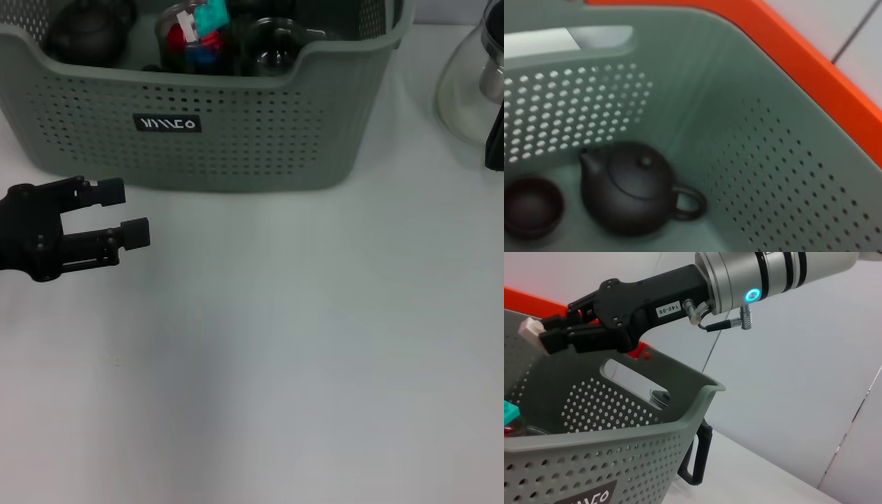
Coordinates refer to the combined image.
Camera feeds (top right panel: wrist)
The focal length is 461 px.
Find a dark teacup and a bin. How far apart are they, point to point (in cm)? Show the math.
Dark teacup: at (531, 205), depth ≈ 35.6 cm
Bin: at (769, 164), depth ≈ 34.0 cm
Gap across the image ≈ 18.2 cm
Depth gap = 35.6 - 34.0 = 1.6 cm
Total distance = √(gap across the image² + depth gap²) = √(18.2² + 1.6²) = 18.3 cm
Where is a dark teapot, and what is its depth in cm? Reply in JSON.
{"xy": [629, 190], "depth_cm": 35.0}
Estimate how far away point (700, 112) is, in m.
0.39
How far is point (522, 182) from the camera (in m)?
0.36
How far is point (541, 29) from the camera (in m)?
0.27
